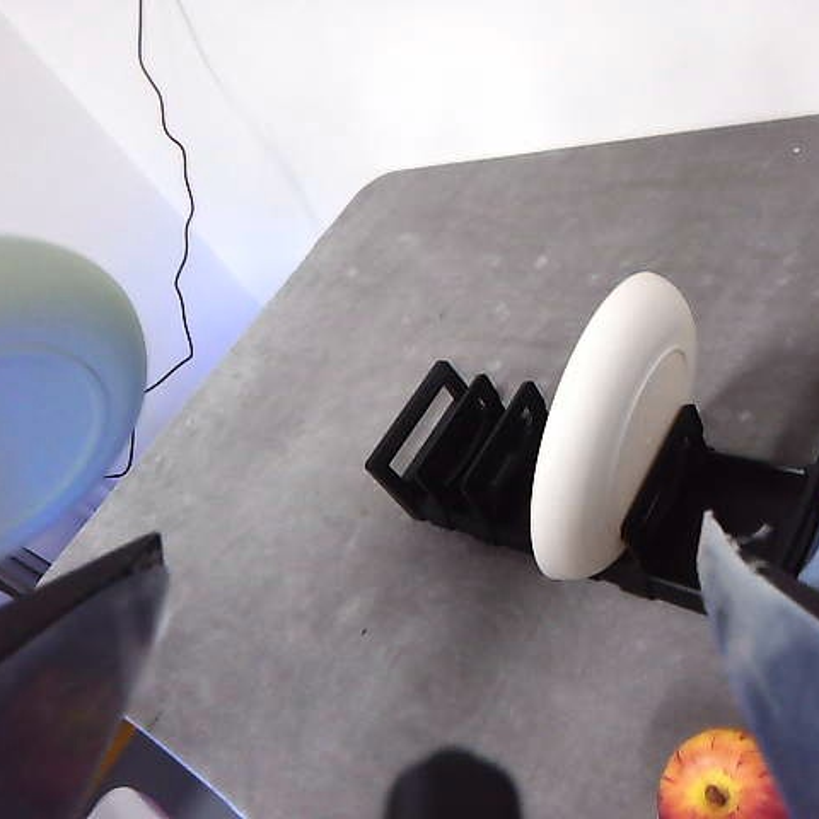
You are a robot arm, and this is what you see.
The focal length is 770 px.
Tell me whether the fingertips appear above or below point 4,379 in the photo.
Below.

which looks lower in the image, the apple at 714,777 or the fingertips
The apple at 714,777.

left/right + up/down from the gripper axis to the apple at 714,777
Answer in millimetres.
134mm right, 235mm down.

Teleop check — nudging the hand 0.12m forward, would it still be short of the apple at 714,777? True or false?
True

